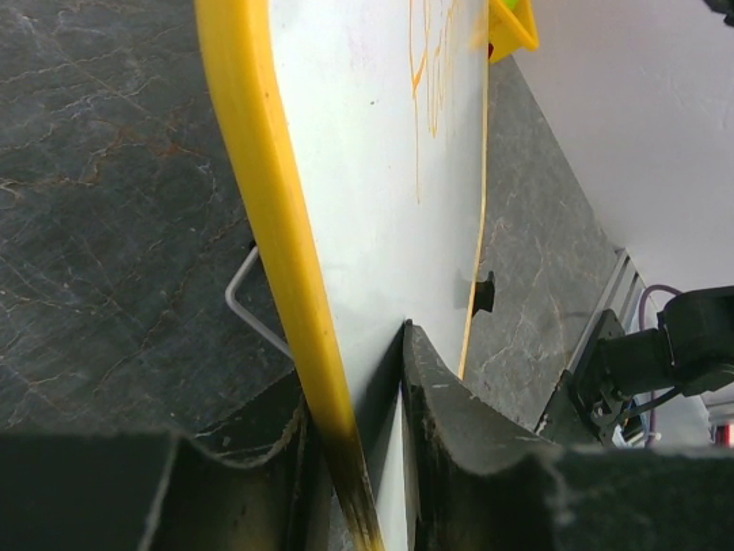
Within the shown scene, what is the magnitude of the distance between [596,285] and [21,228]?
2.079 feet

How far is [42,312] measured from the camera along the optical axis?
0.205m

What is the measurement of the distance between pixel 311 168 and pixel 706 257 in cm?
82.5

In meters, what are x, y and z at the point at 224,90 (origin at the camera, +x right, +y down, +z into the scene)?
(-0.015, -0.020, 0.057)

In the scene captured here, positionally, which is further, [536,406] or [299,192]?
[536,406]

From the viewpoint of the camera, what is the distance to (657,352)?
0.520 m

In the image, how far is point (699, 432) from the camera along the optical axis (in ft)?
2.484

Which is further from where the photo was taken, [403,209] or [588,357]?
[588,357]

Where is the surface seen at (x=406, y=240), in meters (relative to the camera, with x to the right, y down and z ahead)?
(0.011, -0.009, 0.143)

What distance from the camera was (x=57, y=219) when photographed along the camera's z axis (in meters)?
0.221

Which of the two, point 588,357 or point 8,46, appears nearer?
point 8,46

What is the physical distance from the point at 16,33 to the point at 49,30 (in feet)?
0.049

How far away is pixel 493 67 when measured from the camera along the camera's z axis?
26.76 inches

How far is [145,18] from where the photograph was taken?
291mm

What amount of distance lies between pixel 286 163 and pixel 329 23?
0.093 feet

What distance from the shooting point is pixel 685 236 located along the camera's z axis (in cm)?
74.2

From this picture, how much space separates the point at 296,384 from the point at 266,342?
17.3 centimetres

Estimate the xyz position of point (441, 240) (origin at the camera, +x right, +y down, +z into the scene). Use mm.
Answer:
(30, -14, 211)

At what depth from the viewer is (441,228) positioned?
0.685 ft

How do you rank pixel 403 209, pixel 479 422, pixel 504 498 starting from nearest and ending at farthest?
pixel 504 498 → pixel 479 422 → pixel 403 209

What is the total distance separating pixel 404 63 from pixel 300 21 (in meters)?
0.066

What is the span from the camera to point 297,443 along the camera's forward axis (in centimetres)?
8.2

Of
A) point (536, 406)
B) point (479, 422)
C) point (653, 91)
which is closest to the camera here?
point (479, 422)
